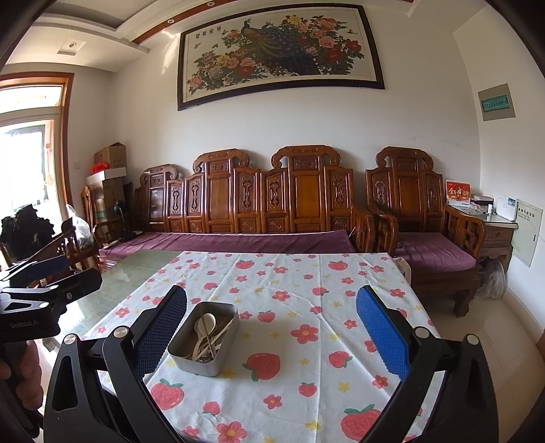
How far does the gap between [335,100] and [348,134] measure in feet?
0.960

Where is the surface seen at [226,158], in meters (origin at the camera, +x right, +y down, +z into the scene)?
(-0.370, -0.580, 1.620)

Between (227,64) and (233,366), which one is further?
(227,64)

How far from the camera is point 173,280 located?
76.1 centimetres

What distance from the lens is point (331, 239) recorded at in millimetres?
1339

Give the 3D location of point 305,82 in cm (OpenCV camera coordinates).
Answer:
(26.3, -114.8, 133.3)

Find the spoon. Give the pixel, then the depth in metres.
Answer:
(203, 322), 0.484 metres

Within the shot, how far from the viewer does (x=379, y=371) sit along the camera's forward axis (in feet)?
1.060

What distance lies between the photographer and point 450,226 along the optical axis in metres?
1.154

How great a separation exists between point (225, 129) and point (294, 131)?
22.60 inches

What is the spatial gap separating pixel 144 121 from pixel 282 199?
5.561 feet

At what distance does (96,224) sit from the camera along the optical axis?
4.747 feet

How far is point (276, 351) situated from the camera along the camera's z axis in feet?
1.410

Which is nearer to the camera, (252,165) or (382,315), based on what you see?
(382,315)

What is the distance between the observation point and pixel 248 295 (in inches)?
25.98

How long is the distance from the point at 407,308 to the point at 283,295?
1.293 ft

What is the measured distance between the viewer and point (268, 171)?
157.7 centimetres

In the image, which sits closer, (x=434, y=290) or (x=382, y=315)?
(x=382, y=315)
